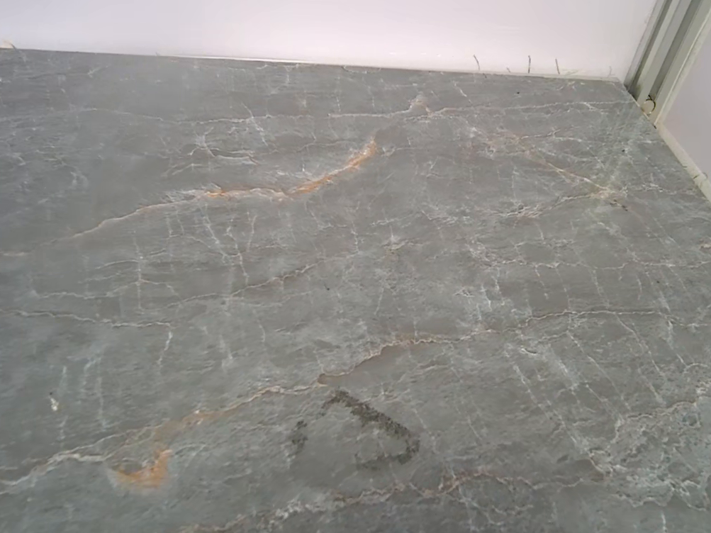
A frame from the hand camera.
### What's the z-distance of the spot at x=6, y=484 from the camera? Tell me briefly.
The distance from the camera to the spot at x=6, y=484 is 17.6cm.

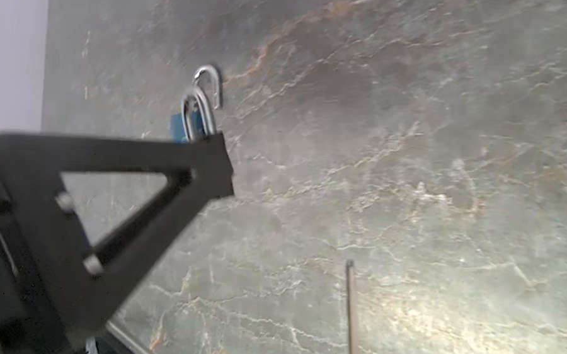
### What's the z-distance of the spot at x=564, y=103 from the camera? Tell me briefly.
The distance from the camera to the spot at x=564, y=103 is 17.0cm.

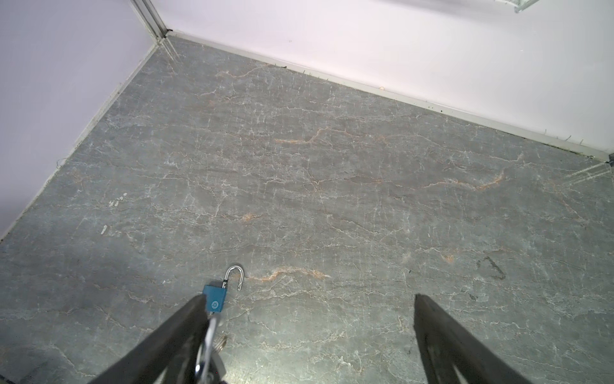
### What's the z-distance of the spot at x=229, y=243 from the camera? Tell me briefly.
The distance from the camera to the spot at x=229, y=243 is 40.1cm.

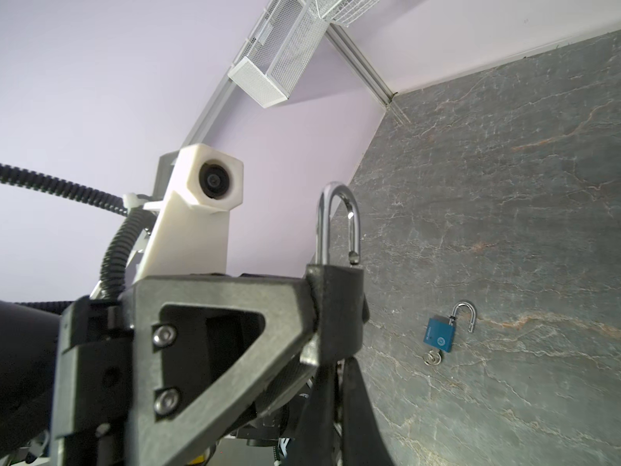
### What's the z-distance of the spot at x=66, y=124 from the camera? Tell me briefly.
The distance from the camera to the spot at x=66, y=124 is 52.8cm.

